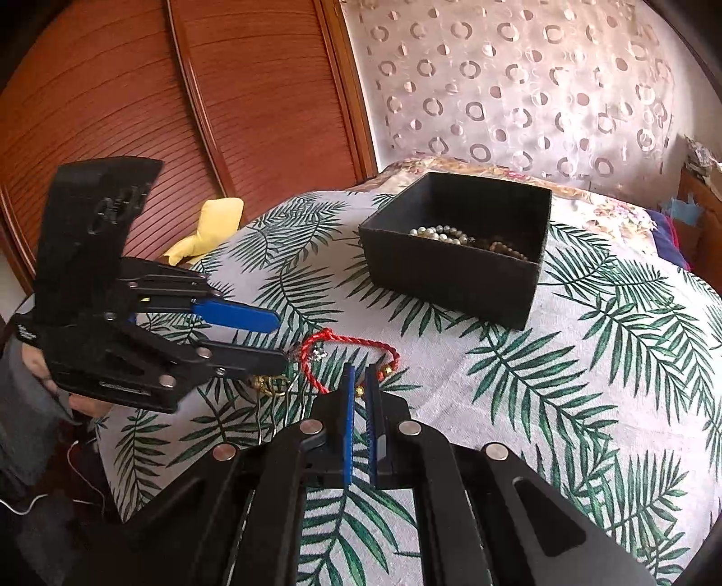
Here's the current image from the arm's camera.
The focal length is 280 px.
straight-line distance the gold ornament at x=266, y=385 to the point at x=350, y=131 = 132.6 centimeters
closer: the gold ornament at x=266, y=385 or the point at x=158, y=149 = the gold ornament at x=266, y=385
depth to the point at x=350, y=131 = 116.1 centimeters
